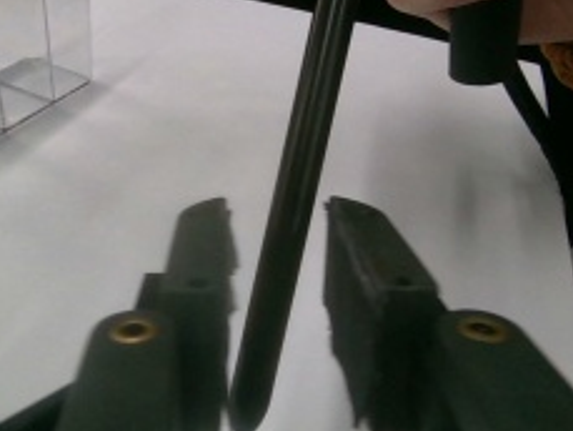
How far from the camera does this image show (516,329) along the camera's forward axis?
0.074 metres

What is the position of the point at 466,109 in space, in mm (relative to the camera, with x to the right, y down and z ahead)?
(128, -77, 407)

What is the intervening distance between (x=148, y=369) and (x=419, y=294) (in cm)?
3.8

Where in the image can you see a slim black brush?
(301, 161)

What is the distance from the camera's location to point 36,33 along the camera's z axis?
279 mm

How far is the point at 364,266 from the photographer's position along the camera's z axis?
86mm

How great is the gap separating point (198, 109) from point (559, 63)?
19.7 centimetres

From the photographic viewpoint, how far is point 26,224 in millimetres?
235

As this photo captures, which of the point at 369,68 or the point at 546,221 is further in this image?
the point at 369,68

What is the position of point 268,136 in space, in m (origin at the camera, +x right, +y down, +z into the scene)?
(-0.012, -0.048, 0.331)

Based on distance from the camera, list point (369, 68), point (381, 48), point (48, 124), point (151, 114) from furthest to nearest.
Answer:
point (381, 48) > point (369, 68) > point (151, 114) > point (48, 124)

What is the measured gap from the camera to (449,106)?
15.94 inches

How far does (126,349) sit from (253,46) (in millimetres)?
396

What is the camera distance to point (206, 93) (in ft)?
1.177

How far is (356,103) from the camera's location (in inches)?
15.09

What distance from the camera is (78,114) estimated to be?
315mm

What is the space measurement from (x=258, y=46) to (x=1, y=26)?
218 millimetres

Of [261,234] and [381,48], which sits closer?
[261,234]
